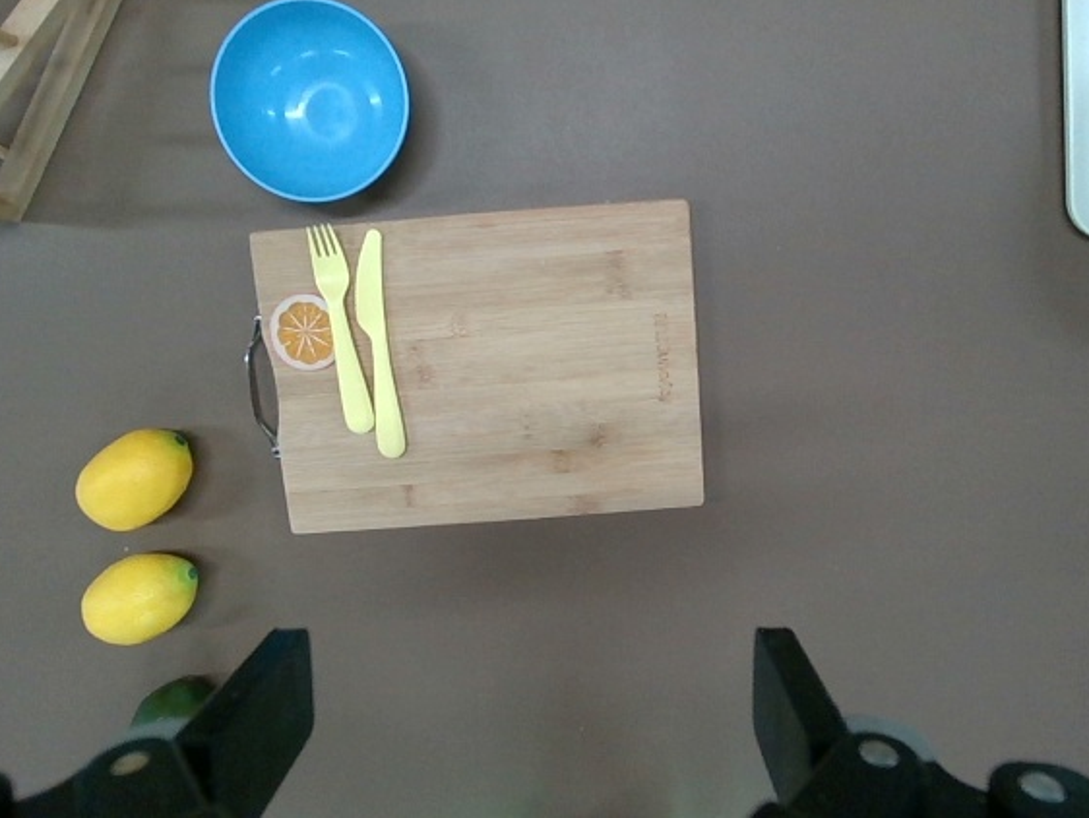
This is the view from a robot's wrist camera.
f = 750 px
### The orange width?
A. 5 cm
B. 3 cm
A

